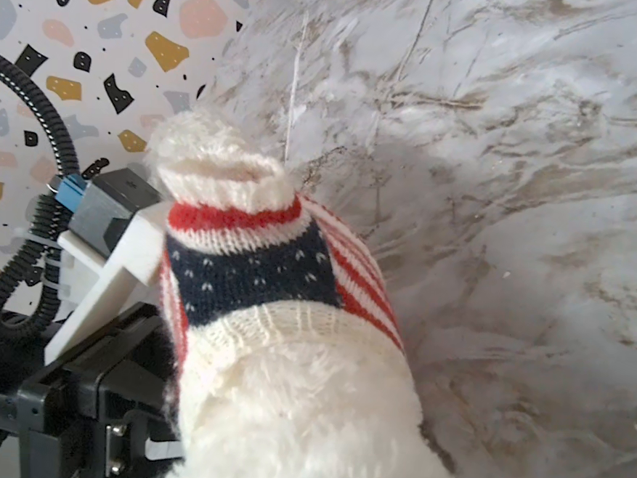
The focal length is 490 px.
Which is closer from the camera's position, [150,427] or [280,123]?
[150,427]

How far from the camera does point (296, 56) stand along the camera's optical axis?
0.471 m

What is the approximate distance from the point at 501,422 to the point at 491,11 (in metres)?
0.226

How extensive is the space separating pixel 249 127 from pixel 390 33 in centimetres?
17.1

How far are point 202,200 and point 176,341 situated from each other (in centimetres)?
3.8

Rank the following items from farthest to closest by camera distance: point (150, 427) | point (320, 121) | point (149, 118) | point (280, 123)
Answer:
point (149, 118) > point (280, 123) > point (320, 121) > point (150, 427)

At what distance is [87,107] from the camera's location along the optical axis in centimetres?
64.8

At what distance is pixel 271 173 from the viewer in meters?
0.150

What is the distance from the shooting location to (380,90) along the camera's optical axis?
34.8 centimetres

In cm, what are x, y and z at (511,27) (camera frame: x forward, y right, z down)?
(28.1, 11.0, -11.2)

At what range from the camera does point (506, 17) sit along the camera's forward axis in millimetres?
288

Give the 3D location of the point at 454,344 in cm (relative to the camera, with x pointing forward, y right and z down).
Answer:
(22.3, 6.2, 4.6)

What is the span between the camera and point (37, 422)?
0.213m

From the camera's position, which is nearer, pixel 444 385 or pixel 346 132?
pixel 444 385

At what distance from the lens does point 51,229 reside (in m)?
0.242

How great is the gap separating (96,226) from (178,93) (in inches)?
20.00

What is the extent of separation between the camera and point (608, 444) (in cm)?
16.4

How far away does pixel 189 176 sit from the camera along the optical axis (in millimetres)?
147

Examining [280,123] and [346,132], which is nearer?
[346,132]

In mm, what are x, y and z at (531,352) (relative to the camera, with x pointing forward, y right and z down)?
(196, 86, 43)

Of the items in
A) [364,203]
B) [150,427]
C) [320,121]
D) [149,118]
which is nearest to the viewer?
[150,427]

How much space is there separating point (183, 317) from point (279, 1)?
507mm

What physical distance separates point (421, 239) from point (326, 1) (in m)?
0.301
